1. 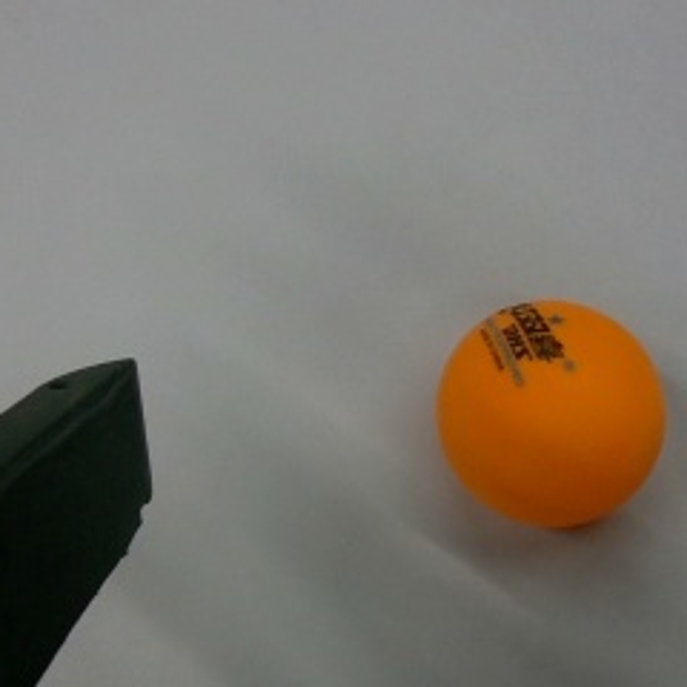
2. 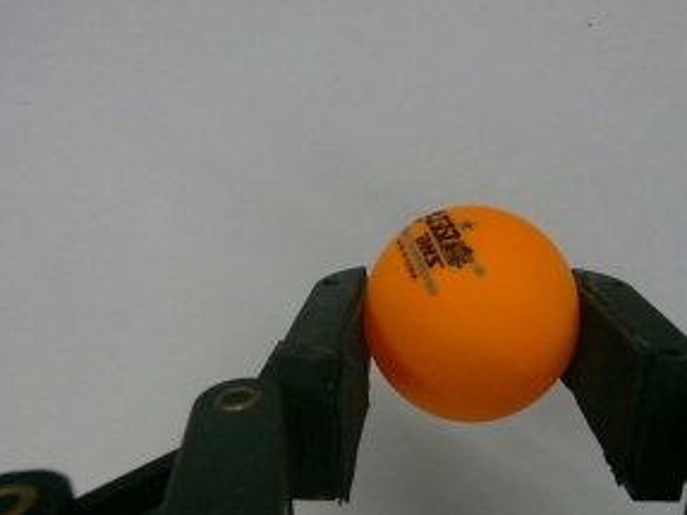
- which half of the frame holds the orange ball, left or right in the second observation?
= right
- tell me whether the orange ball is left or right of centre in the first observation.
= right
